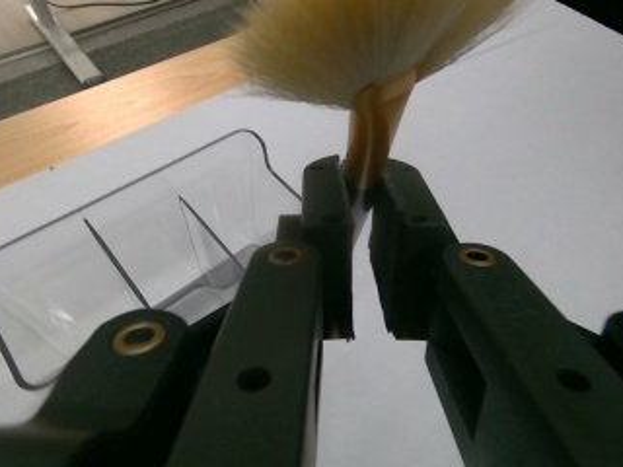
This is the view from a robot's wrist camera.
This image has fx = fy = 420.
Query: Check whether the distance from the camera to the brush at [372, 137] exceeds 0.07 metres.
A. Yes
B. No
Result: A
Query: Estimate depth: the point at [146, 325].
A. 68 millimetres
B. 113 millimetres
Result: A
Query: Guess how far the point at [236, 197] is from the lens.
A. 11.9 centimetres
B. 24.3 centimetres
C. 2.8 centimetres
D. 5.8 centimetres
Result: B
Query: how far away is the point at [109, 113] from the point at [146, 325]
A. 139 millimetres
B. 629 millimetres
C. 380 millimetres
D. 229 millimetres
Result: C
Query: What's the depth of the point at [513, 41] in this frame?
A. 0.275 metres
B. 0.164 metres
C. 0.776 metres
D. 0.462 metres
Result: D
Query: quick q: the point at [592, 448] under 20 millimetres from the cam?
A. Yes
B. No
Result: B
